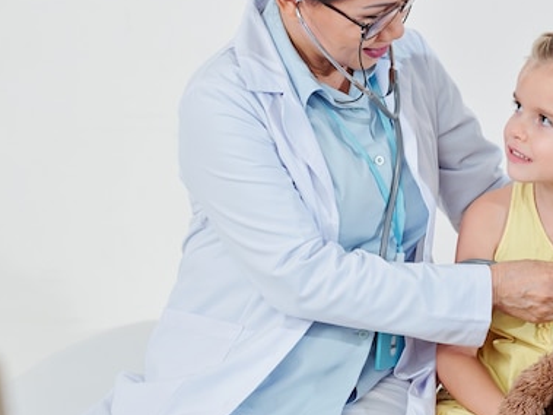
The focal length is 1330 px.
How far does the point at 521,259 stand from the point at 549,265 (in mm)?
107

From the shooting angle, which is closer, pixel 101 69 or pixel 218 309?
pixel 218 309

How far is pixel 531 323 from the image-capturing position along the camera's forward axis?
6.59 feet

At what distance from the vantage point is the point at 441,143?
7.41 feet

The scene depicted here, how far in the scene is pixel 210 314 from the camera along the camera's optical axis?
2016 millimetres

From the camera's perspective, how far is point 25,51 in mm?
3886

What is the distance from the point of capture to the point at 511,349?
2025 mm

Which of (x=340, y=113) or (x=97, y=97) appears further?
(x=97, y=97)

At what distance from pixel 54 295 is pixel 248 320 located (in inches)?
56.7

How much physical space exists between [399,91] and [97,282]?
1.47 m

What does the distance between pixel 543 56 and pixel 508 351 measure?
45cm

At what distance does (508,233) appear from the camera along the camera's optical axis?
2.05 metres

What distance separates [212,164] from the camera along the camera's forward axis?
75.5 inches

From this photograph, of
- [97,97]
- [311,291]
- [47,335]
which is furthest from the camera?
[97,97]

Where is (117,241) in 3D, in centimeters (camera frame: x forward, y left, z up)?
(347, 41, -9)

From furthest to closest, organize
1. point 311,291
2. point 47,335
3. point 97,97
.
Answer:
point 97,97
point 47,335
point 311,291

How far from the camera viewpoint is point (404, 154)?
2.03 m

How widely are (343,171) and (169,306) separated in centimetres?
35

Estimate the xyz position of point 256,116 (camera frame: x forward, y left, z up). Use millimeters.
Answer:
(1938, 30, 133)

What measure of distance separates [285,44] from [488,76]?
1.54 metres

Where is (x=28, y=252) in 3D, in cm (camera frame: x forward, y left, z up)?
(347, 64, -12)

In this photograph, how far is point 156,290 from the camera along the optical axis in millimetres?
3335

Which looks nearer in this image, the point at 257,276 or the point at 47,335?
the point at 257,276
